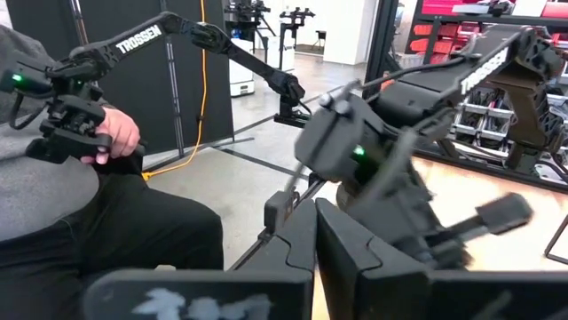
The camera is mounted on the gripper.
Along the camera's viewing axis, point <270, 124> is 3.51 m out.
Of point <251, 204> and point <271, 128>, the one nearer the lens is point <251, 204>.
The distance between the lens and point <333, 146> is 0.25 m.
